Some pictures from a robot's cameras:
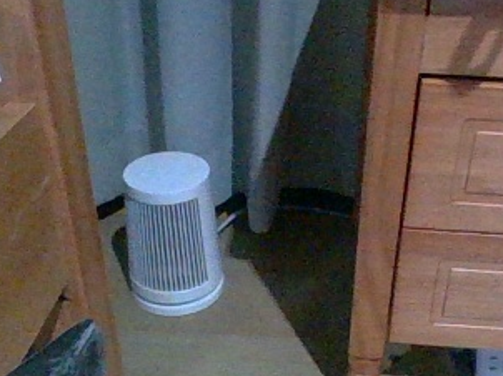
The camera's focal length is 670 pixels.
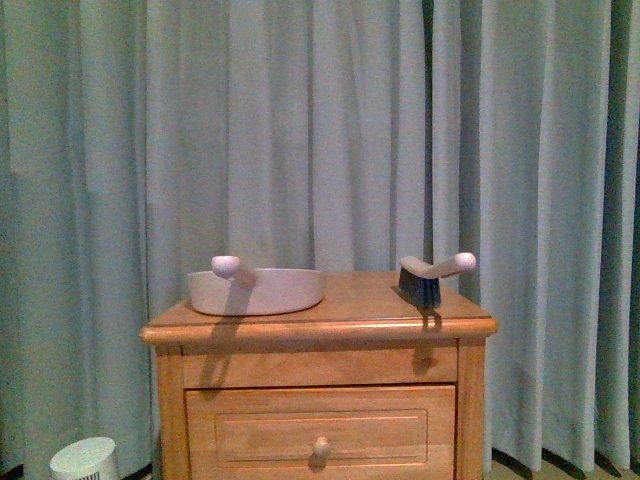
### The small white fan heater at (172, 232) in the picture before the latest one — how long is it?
22.4 centimetres

